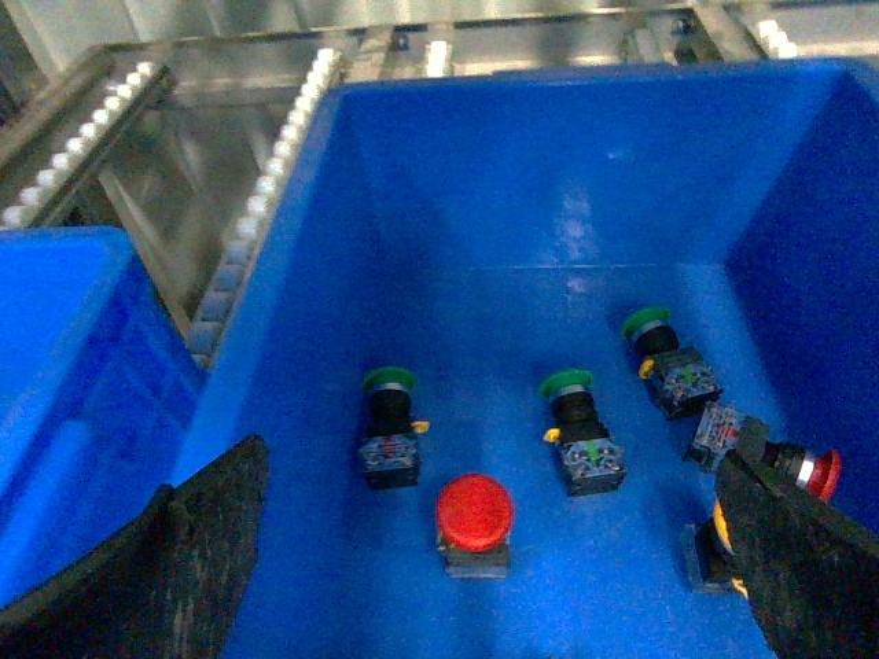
Which sits nearest the claw tips: the upright red button at (474, 511) or the tipped red button at (823, 474)?
Answer: the upright red button
